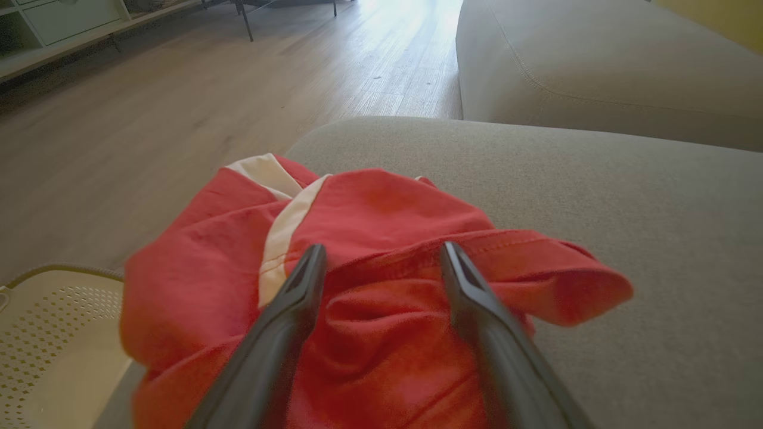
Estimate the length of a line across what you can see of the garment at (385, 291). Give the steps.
True size ≈ 16.6 cm
Edge pixels: (124, 291), (631, 292)
Size in pixels = √((631 − 124)² + (292 − 291)²) = 507 px
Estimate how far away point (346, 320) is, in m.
0.091
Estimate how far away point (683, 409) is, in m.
0.113
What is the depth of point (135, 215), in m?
0.702
